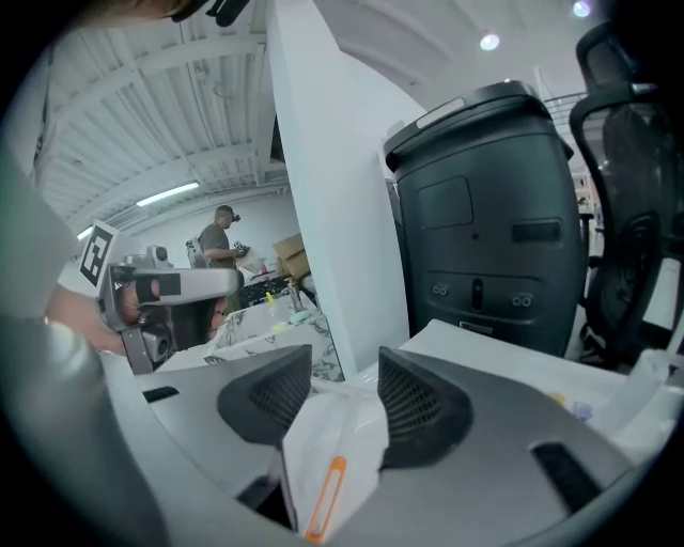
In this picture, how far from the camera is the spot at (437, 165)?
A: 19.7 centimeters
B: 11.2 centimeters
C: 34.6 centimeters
C
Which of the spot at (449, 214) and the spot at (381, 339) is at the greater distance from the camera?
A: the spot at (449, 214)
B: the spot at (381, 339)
B
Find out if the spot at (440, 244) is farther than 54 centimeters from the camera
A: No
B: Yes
A
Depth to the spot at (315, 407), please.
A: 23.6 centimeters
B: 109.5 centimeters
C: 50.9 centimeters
A
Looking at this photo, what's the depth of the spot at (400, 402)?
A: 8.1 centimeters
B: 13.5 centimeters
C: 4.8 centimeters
A
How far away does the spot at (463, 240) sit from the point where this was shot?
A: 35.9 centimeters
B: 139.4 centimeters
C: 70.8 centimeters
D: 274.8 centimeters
A
